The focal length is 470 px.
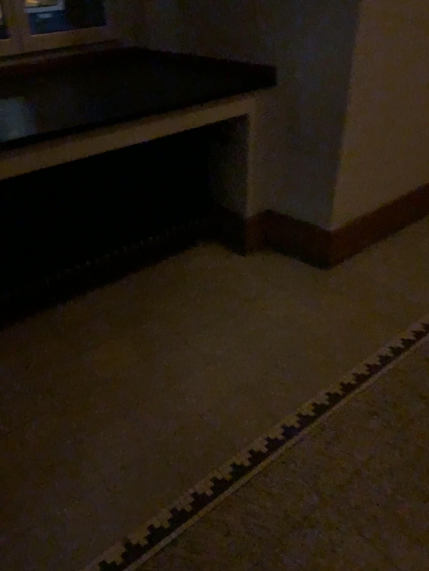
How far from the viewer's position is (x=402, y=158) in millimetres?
2529

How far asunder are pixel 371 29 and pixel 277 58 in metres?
0.43

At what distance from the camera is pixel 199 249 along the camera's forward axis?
2723 millimetres

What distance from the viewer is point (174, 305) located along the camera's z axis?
7.54 ft

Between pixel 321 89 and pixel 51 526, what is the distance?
202 cm

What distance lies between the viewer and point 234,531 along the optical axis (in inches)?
55.0

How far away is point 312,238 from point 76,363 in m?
1.35

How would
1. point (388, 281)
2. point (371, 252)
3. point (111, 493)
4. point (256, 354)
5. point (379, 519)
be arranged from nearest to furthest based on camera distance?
point (379, 519), point (111, 493), point (256, 354), point (388, 281), point (371, 252)

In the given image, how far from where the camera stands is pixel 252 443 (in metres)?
1.65

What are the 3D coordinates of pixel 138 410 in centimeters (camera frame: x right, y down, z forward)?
(-28, 49, 178)

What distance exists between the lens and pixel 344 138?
2.17 m

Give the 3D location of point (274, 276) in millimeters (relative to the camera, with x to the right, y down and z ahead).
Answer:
(322, -15, 2484)

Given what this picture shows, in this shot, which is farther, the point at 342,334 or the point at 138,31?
the point at 138,31

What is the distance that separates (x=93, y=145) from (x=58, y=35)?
3.51ft

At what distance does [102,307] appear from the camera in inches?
90.3

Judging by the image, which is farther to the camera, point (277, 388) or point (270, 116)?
point (270, 116)

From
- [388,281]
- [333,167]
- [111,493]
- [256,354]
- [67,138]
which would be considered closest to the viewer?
[111,493]

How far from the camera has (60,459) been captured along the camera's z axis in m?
1.61

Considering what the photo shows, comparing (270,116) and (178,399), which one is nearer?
(178,399)

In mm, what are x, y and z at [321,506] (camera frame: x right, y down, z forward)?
(333, 700, 1453)

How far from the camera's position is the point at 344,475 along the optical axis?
5.04 feet

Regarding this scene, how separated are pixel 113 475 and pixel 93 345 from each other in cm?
65

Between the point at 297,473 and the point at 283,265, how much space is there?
4.11 ft
